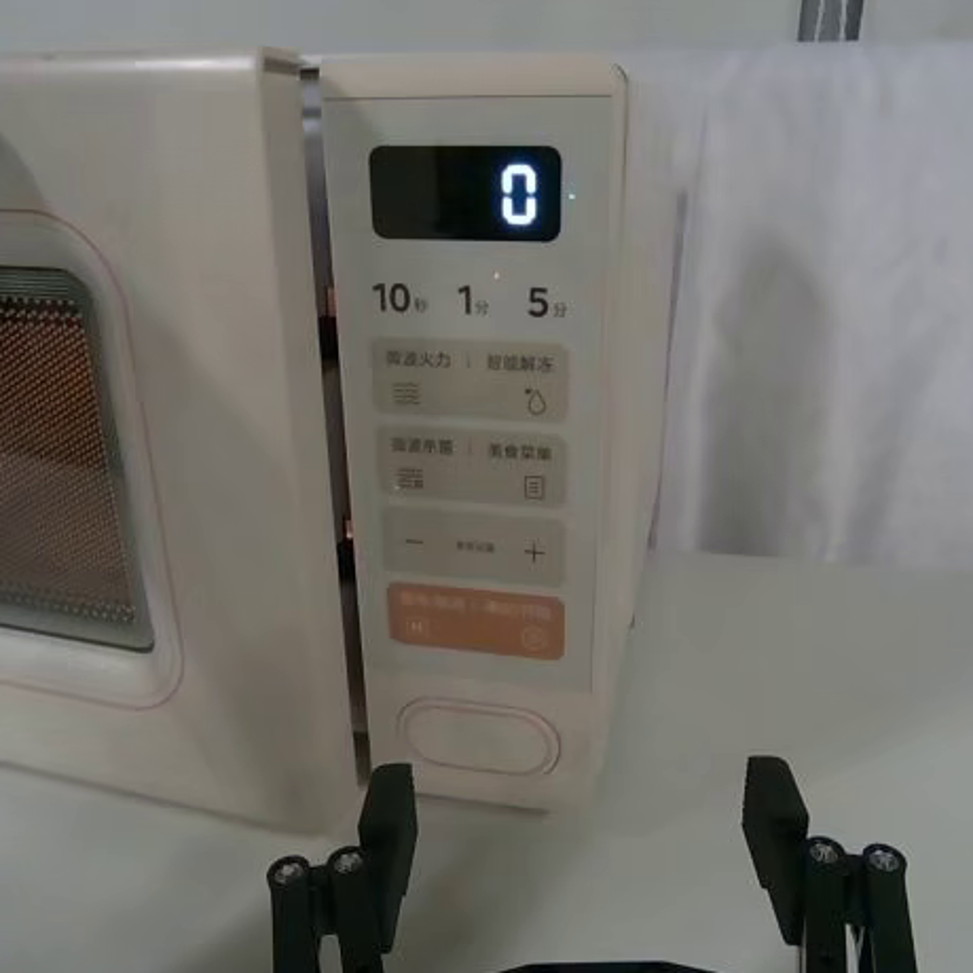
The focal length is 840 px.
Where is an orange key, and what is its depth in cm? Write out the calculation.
Pixel: (474, 614)
Opposite edges: (390, 610), (564, 630)
Apparent size = sqrt((564 - 390)^2 + (630 - 610)^2) = 175 px
Real size: about 5.8 cm
Distance = focal length * real size / apparent size = 840 * 5.8 / 175 = 27.8 cm
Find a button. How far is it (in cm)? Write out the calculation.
Pixel: (481, 741)
Opposite edges: (399, 728), (559, 745)
Apparent size = sqrt((559 - 399)^2 + (745 - 728)^2) = 161 px
Real size: about 5.7 cm
Distance = focal length * real size / apparent size = 840 * 5.7 / 161 = 29.7 cm
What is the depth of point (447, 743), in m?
0.29
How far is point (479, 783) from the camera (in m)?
0.30
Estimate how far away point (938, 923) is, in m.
0.27
